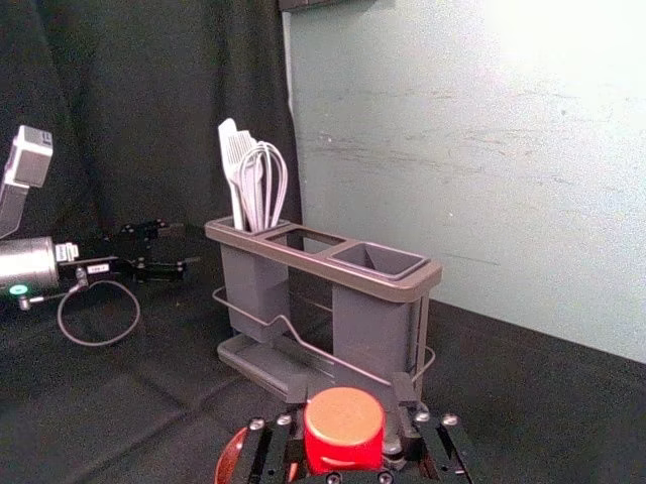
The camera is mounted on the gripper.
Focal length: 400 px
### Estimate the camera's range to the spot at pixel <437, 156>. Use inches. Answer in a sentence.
The distance between the lens and the spot at pixel <437, 156> is 32.1 in.

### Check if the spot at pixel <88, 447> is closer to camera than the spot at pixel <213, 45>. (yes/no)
yes

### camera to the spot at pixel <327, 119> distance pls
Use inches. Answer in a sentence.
From the lens, the spot at pixel <327, 119> is about 37.9 in away.

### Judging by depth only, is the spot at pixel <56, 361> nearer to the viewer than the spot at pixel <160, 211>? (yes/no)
yes

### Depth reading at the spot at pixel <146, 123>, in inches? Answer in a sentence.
Along the camera's viewing axis, the spot at pixel <146, 123> is 33.8 in out.

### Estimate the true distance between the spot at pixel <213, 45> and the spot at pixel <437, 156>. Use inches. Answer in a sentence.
The spot at pixel <213, 45> and the spot at pixel <437, 156> sit about 21.9 in from each other.

